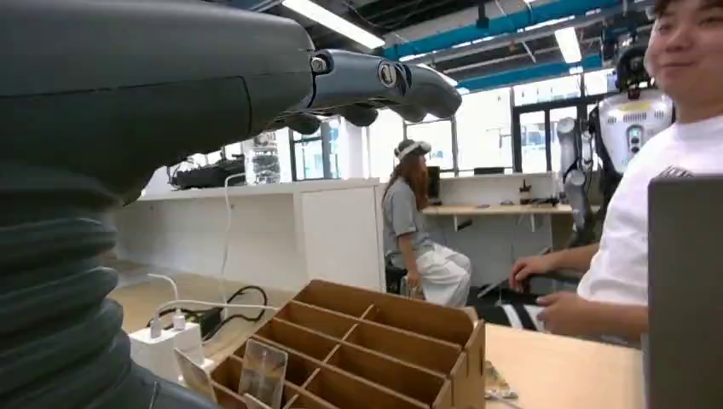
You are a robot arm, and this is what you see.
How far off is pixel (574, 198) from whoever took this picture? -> around 62.9 inches
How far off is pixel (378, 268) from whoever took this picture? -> around 25.8 inches
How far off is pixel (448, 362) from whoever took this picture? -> around 11.0 inches
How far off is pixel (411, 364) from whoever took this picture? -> around 10.8 inches
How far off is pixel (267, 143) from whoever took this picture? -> around 24.7 inches
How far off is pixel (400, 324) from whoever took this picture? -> around 13.2 inches
